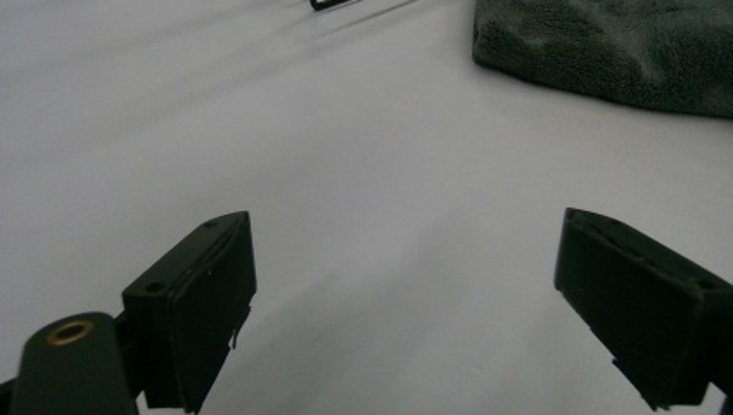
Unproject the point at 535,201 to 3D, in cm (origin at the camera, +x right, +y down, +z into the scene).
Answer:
(7.5, -0.3, 16.7)

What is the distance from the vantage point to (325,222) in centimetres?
15.2

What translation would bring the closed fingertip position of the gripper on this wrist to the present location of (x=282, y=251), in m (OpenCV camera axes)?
(-0.042, 0.009, 0.029)

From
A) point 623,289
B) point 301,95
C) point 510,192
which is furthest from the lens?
point 301,95

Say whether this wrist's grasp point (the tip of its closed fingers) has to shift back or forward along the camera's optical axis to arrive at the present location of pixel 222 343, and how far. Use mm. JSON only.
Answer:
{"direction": "back", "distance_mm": 35}

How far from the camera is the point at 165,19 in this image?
22.3 centimetres

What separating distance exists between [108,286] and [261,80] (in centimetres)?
12.2

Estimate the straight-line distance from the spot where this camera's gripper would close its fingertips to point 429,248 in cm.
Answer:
4.0

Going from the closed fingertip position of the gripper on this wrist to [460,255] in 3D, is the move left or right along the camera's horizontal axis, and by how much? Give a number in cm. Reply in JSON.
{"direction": "right", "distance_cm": 2.7}

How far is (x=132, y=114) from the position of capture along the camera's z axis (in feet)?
0.580

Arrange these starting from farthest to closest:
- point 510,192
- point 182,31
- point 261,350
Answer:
point 182,31 > point 510,192 > point 261,350

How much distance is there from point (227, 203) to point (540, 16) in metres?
0.205

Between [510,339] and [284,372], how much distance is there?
78mm

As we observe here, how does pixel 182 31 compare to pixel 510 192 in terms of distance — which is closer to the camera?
pixel 510 192

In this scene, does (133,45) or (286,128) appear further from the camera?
(133,45)

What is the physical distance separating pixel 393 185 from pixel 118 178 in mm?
116

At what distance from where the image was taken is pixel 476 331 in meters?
0.131

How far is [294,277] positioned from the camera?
0.451 ft

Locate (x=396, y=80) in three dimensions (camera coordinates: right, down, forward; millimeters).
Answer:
(16, -71, 208)

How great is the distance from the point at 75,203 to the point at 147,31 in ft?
0.395

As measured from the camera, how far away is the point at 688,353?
6.2cm

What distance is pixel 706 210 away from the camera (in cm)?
17.2

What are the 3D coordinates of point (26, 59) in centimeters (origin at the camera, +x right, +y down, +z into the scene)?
(-17.5, -7.6, 19.2)

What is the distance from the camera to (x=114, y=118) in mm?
174

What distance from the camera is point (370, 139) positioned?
0.593 ft

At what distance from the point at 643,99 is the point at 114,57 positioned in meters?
0.292

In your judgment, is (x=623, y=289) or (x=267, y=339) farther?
(x=267, y=339)
